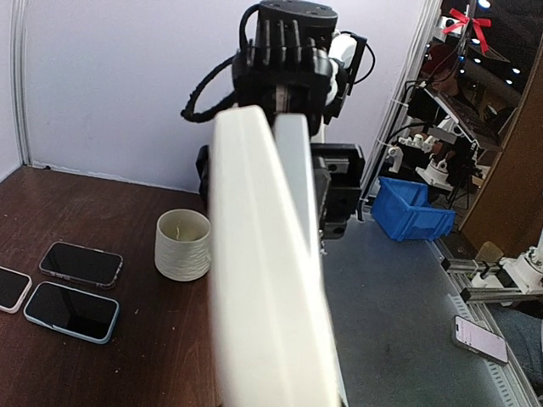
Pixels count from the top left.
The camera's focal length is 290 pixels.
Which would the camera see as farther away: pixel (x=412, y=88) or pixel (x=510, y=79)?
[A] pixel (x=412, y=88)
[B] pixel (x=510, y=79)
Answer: [B]
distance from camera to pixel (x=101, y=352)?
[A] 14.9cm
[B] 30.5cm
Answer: [B]
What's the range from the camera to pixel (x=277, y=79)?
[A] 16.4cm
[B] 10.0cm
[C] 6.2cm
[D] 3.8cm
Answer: [B]
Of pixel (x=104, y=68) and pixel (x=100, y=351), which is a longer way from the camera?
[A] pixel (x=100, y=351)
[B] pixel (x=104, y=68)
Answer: [B]
